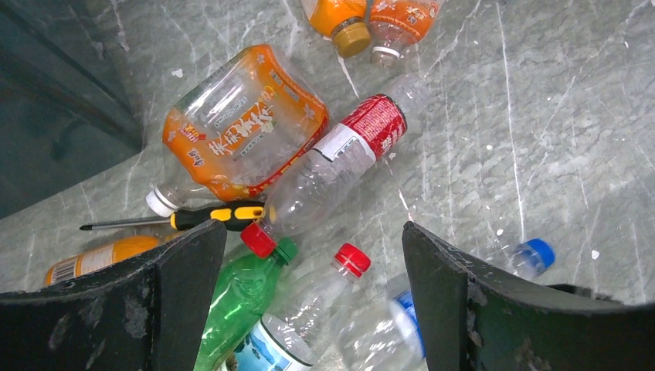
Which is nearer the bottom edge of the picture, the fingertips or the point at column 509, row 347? The point at column 509, row 347
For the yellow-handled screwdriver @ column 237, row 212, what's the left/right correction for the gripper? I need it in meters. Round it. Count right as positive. -0.08
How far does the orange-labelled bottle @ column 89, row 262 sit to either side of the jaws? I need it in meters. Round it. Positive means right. -0.20
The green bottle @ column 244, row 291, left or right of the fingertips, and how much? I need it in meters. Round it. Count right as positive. -0.07
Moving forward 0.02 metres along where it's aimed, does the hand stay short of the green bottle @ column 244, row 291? Yes
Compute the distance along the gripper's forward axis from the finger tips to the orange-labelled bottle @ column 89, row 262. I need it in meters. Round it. 0.05
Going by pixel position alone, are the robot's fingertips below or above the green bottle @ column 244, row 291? Above
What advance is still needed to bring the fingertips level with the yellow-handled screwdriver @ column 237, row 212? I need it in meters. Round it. 0.10
